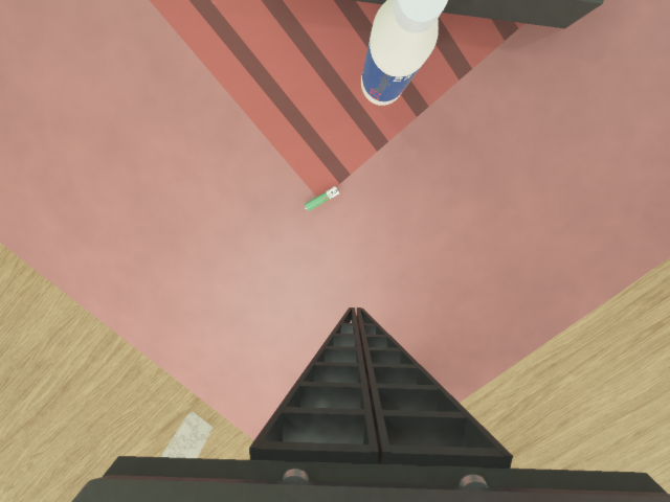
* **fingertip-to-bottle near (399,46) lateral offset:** 3.2 cm to the right
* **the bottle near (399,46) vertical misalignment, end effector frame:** 15.5 cm up
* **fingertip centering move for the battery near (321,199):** 2.9 cm to the left, 4.3 cm up
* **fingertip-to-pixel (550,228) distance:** 33.3 cm
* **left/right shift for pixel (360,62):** 1.4 cm to the right
